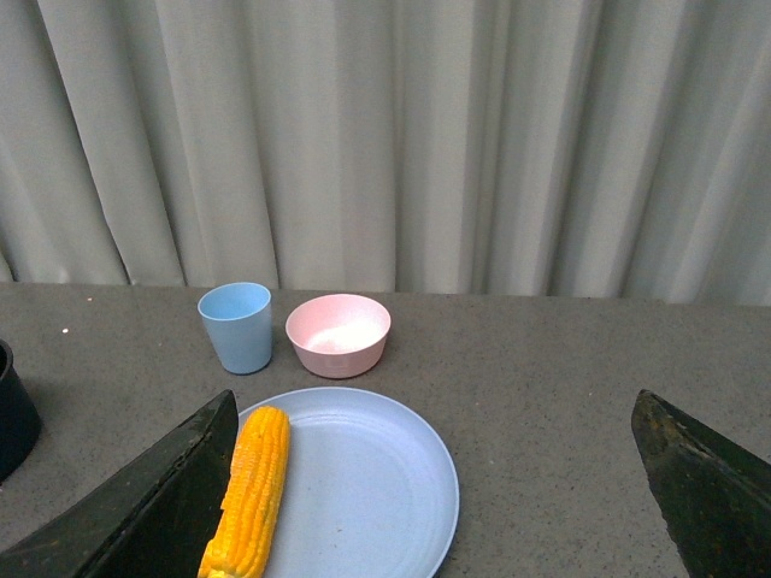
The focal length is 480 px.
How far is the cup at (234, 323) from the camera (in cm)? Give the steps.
Real size ≈ 10.2 cm
Edges: (233, 283), (236, 374)
Size in pixels = sqrt((236 - 233)^2 + (374 - 283)^2) = 91 px
Distance from the camera = focal length * real size / size in pixels = 480 * 10.2 / 91 = 53.8 cm
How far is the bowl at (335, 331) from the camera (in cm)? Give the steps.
Real size ≈ 11.2 cm
Edges: (288, 336), (386, 336)
Size in pixels = 386 - 288 = 98 px
Distance from the camera = focal length * real size / size in pixels = 480 * 11.2 / 98 = 54.9 cm
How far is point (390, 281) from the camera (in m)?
0.70
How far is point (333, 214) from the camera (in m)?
0.64
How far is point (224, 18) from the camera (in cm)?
52.6
